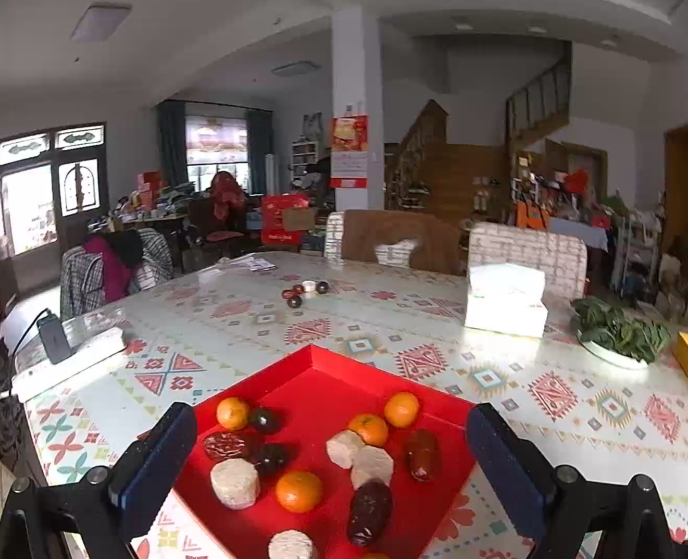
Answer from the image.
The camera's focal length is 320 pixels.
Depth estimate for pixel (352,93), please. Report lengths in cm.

250

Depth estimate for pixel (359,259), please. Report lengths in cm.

110

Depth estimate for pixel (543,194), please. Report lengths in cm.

253

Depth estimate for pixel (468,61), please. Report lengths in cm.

390

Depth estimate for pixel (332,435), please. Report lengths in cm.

27

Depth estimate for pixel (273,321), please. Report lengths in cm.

53

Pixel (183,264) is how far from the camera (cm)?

353

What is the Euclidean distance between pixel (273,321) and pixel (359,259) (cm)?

61

